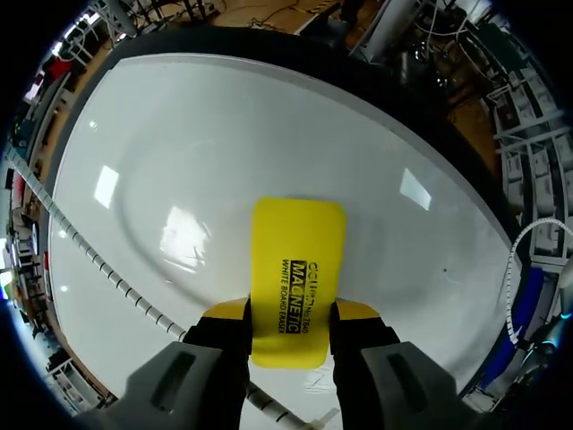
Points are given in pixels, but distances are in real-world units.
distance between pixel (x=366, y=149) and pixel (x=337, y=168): 31 millimeters.
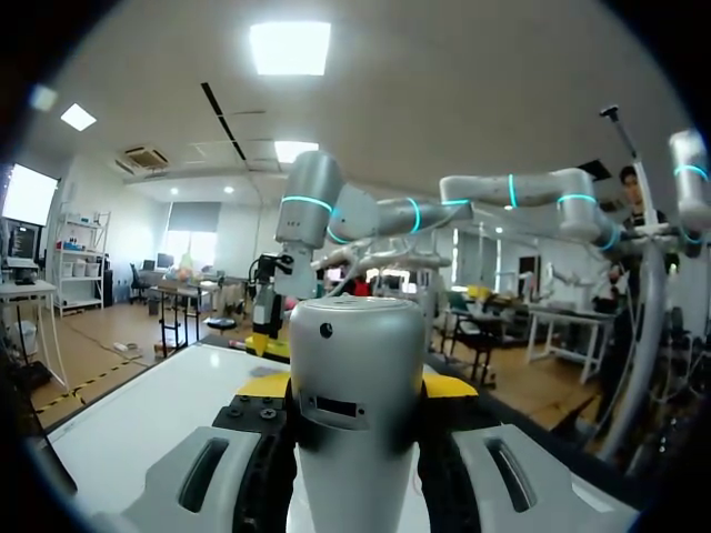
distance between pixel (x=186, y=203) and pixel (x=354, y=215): 5866 millimeters.
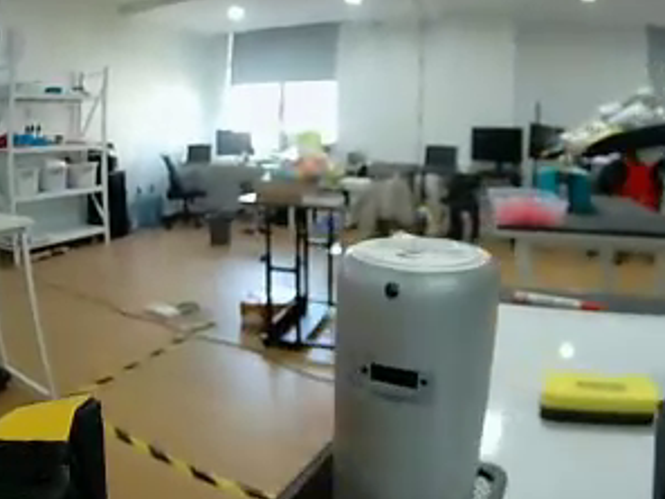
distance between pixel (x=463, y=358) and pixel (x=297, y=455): 1568 millimeters.
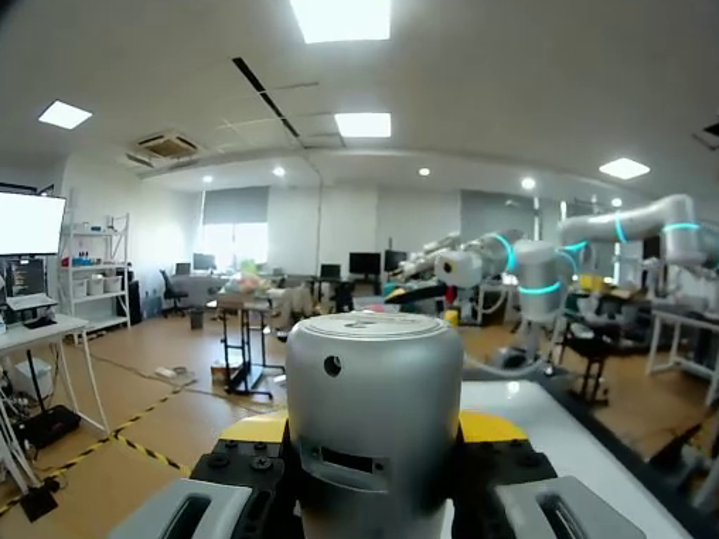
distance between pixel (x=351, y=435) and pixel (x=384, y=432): 8 millimeters.
